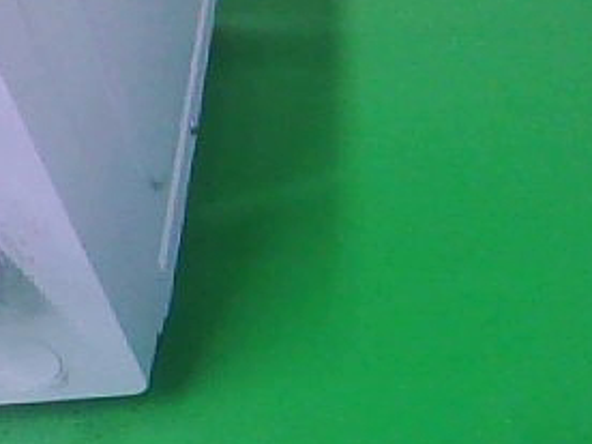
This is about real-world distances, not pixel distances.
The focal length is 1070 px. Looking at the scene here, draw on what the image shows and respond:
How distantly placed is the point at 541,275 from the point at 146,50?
0.622ft

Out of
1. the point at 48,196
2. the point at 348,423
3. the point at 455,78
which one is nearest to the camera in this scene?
the point at 48,196

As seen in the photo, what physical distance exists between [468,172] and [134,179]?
0.533 feet

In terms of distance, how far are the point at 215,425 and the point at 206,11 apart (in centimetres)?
23.7

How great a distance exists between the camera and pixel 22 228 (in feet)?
1.167

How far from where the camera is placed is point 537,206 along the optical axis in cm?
47.9

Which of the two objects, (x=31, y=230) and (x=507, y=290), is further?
(x=507, y=290)

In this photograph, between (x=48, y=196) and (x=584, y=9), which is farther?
(x=584, y=9)

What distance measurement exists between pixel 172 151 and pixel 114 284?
10.4 centimetres

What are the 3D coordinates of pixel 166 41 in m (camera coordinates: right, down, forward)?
(-0.057, -0.079, 0.485)

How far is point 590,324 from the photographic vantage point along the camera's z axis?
0.430 meters

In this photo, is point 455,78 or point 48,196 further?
point 455,78

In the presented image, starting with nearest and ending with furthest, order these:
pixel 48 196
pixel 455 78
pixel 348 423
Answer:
1. pixel 48 196
2. pixel 348 423
3. pixel 455 78

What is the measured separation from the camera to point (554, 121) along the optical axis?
0.514m

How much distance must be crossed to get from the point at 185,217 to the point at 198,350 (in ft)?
0.262

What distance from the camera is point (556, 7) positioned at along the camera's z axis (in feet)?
1.880

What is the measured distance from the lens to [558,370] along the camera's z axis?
0.418 meters

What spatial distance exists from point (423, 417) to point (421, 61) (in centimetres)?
21.8

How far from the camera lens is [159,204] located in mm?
455

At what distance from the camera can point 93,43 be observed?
0.386 meters

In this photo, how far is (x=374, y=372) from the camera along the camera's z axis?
0.431 metres

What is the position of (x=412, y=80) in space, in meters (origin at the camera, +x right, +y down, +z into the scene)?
(0.060, -0.072, 0.551)

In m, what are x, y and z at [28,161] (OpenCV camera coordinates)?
(-0.081, -0.018, 0.335)
